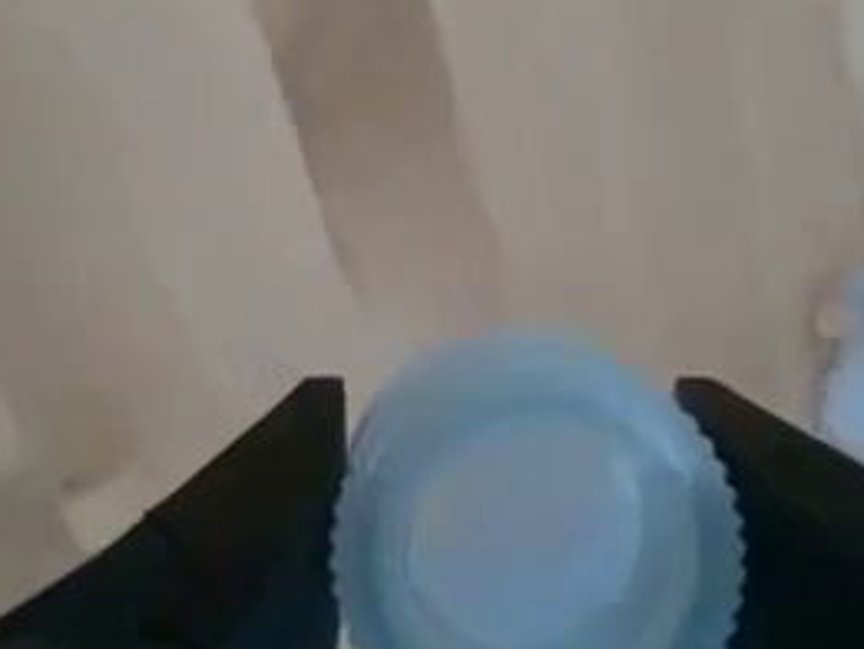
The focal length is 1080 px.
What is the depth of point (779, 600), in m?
0.078
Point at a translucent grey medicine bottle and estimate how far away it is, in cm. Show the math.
Position in the image: (521, 541)
Endpoints: (336, 549), (743, 549)
Span in pixels = 743 - 336 = 407 px
Real span ≈ 3.2 cm
Depth = focal length · real span / span in pixels = 1080 · 3.2 / 407 = 8.5 cm
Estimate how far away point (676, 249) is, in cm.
35.5
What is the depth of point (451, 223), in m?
0.316
